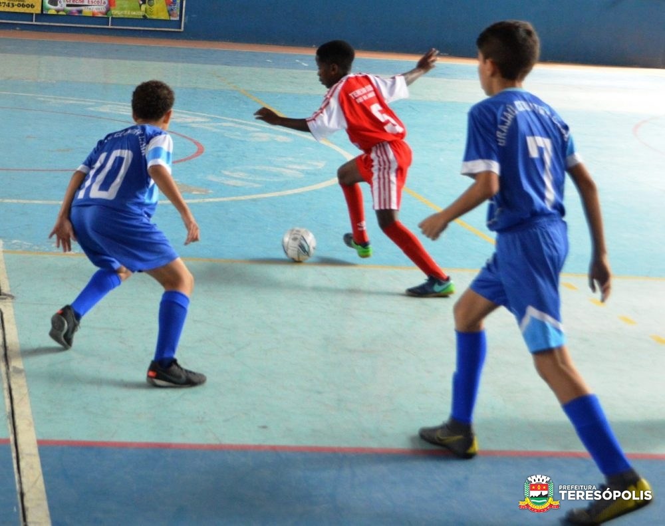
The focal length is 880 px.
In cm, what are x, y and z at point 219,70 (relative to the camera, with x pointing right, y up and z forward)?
(-223, 379, 1722)

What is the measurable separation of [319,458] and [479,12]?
23.1 metres

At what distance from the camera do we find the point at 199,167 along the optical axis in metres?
8.70

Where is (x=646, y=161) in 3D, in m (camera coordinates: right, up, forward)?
(3.94, 1.28, 11.02)

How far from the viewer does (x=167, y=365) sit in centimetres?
393

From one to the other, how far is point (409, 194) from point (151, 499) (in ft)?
18.6

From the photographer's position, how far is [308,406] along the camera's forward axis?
12.7 ft

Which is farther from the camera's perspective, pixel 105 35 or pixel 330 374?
pixel 105 35

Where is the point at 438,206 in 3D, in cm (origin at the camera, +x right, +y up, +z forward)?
(96, 51, 795)

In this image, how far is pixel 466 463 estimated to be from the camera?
350 cm

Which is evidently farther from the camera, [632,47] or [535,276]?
[632,47]

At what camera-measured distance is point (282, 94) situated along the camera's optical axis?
47.2ft

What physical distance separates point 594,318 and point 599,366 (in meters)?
0.78

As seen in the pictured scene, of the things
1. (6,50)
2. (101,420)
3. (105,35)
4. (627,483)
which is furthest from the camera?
(105,35)

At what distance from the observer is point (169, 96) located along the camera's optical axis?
4121 mm

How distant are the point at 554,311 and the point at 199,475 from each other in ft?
4.65

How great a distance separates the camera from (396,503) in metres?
3.14

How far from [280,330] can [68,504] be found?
78.2 inches

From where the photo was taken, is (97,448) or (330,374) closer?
(97,448)

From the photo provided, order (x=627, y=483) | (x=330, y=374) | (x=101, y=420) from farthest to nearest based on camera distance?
(x=330, y=374) > (x=101, y=420) > (x=627, y=483)

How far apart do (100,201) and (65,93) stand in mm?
9158

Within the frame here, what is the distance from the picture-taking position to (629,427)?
389 cm

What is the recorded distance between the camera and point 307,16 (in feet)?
77.8
